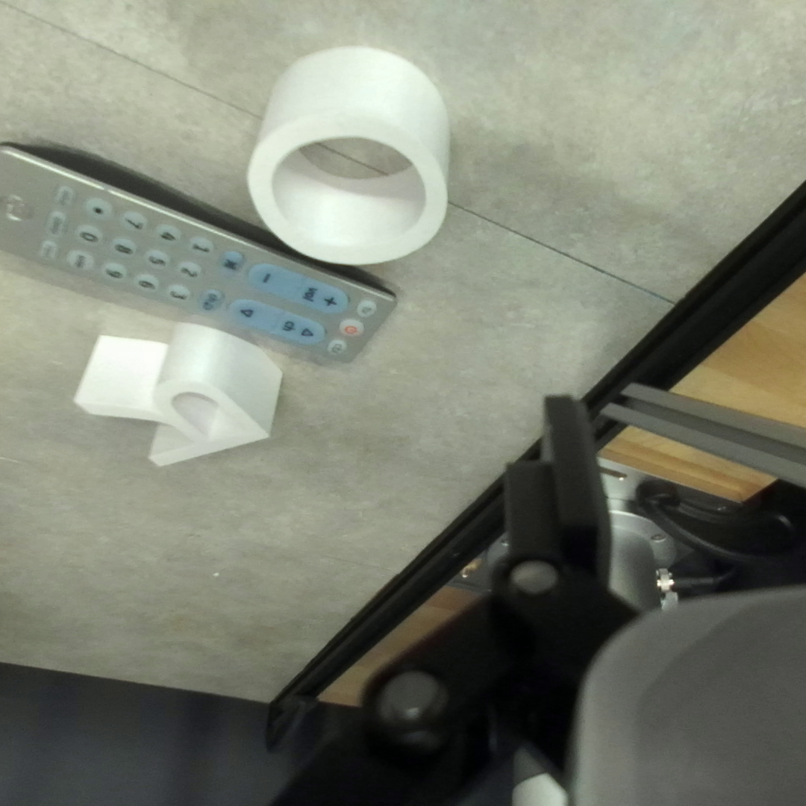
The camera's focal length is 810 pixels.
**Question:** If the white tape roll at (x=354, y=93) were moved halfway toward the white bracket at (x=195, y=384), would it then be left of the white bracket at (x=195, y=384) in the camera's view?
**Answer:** no

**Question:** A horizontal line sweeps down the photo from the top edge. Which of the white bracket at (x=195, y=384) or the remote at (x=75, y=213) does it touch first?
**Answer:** the remote

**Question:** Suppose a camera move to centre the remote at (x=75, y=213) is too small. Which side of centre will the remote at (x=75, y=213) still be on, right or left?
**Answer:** left

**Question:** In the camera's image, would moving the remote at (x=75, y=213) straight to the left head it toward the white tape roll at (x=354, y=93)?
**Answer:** no

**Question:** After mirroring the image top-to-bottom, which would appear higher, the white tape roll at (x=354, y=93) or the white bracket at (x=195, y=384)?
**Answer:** the white bracket

